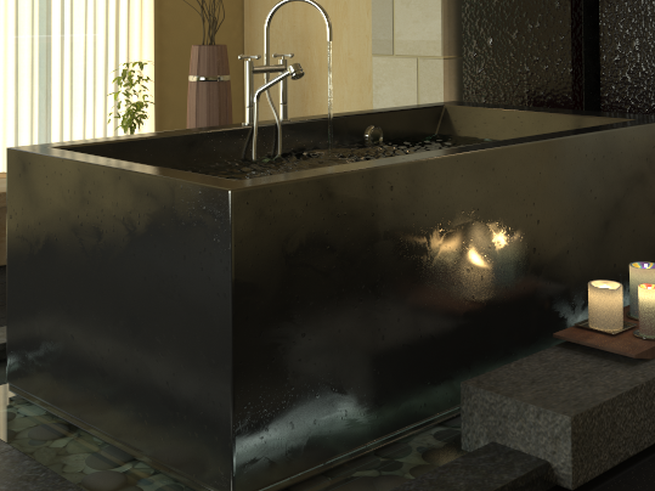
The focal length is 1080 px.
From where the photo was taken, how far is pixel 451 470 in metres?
2.68

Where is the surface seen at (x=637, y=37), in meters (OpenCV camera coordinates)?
(1.24, -0.83, 4.28)

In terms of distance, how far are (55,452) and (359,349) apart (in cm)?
87

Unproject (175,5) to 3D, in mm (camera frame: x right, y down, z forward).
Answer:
(-875, -1380, 6094)

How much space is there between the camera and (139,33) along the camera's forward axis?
592 centimetres

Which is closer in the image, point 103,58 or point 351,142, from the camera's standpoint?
point 351,142

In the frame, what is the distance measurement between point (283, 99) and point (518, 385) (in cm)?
150

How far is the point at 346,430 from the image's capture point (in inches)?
112

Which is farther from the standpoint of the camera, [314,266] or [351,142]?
[351,142]

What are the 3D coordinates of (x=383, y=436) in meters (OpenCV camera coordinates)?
(0.15, 0.51, 2.95)

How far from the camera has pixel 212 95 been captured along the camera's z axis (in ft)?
17.7

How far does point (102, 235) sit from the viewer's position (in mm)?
2876

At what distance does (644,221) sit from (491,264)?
0.87 metres

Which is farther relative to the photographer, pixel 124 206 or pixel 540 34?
pixel 540 34

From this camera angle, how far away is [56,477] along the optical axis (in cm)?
264

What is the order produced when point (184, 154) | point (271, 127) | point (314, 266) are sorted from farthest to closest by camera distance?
point (271, 127) → point (184, 154) → point (314, 266)

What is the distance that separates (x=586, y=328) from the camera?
3.21 m

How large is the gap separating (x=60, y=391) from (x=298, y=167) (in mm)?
1057

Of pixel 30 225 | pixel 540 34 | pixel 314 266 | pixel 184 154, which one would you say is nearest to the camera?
pixel 314 266

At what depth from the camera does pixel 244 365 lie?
2573 mm

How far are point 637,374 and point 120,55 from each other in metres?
3.76

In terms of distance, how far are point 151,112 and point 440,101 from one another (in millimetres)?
1841

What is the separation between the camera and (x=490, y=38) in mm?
4794
